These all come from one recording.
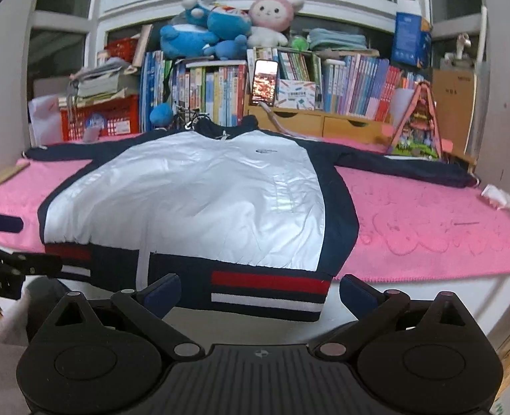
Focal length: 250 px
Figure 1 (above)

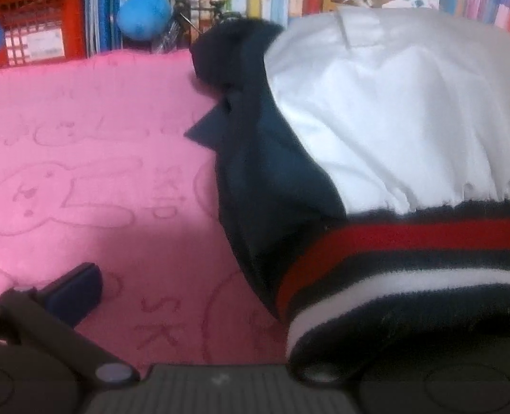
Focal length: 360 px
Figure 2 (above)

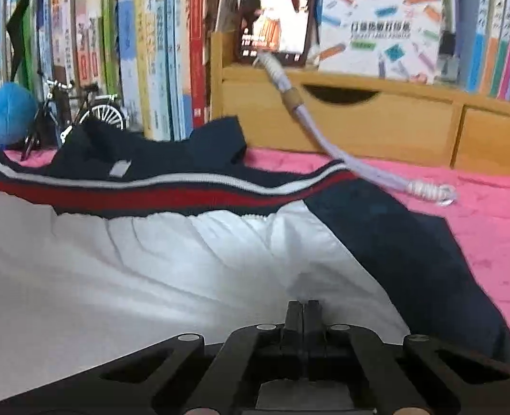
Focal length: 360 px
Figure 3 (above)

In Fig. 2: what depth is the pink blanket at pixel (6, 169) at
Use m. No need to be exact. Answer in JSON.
{"result_m": 0.21}
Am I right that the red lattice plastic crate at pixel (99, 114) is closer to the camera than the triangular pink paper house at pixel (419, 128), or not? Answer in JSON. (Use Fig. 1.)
{"result": false}
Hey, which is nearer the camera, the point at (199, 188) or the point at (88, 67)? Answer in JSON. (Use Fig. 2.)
{"result": "point at (199, 188)"}
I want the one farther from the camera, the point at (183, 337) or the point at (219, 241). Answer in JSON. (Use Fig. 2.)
{"result": "point at (219, 241)"}
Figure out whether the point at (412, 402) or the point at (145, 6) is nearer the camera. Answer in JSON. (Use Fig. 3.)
{"result": "point at (412, 402)"}
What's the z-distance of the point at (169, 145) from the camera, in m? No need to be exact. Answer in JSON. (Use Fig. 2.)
{"result_m": 0.25}
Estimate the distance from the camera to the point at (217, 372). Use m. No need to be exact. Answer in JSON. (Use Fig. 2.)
{"result_m": 0.06}
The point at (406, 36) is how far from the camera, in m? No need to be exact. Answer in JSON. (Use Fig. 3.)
{"result_m": 0.28}
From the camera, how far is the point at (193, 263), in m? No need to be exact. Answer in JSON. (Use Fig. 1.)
{"result_m": 0.23}
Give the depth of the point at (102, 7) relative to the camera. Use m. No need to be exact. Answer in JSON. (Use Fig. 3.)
{"result_m": 0.35}
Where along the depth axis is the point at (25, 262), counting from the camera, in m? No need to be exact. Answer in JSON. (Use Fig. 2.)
{"result_m": 0.15}
